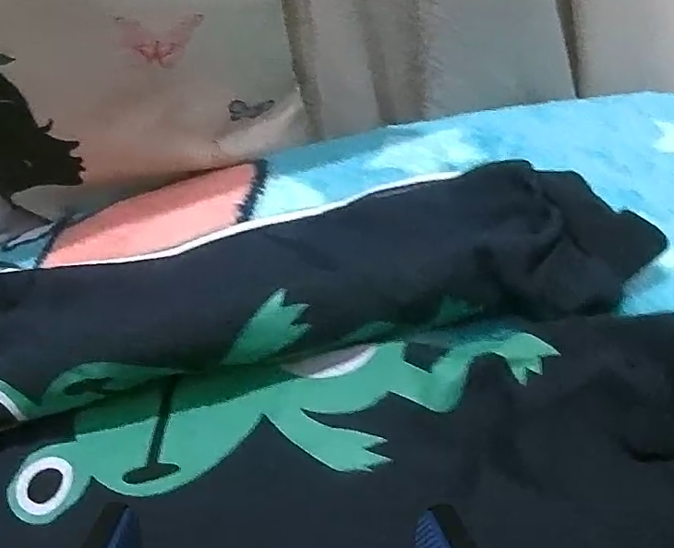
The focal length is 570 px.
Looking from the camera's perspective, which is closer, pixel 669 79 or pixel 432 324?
pixel 432 324

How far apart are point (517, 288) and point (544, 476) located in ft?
0.18

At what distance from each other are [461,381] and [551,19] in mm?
246

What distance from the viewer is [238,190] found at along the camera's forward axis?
0.29 meters

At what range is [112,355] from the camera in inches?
6.05

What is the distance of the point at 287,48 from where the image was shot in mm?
273

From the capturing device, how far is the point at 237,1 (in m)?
0.24

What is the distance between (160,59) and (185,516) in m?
0.20

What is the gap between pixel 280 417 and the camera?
0.15 metres

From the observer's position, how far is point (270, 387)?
0.16 meters

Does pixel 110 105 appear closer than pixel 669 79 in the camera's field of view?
Yes

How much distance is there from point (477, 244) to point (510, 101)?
0.20 meters

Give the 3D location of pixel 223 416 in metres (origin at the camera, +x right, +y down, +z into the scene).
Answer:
(-0.032, 0.040, 0.154)

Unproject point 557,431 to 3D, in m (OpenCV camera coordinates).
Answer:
(0.054, 0.036, 0.126)

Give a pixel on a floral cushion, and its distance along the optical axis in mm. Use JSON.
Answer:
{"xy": [27, 6], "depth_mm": 202}

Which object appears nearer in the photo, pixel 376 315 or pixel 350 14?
pixel 376 315

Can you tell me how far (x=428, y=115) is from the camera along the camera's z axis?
0.34 metres

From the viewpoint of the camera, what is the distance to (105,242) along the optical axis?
0.28 m
